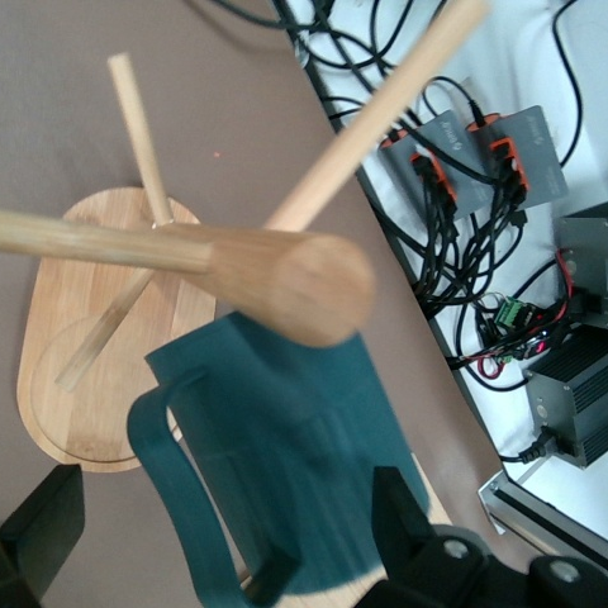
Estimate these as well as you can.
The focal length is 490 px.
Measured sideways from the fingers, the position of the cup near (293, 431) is 21 mm to the right.
